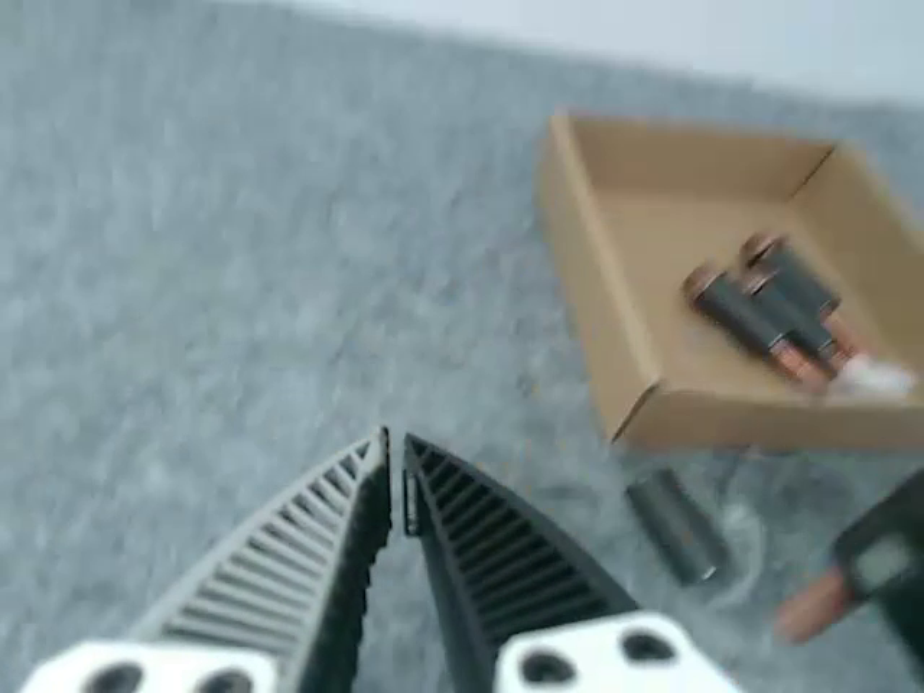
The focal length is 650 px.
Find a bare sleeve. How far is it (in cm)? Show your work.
Position in the image: (677, 527)
Opposite edges: (654, 546), (705, 512)
Size in pixels = √((705 − 654)² + (546 − 512)²) = 61 px
True size ≈ 1.9 cm
Depth = focal length × true size ÷ size in pixels = 650 × 1.9 ÷ 61 = 20.2 cm
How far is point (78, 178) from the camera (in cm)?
25.1
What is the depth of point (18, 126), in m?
0.26
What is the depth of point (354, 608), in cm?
9.6
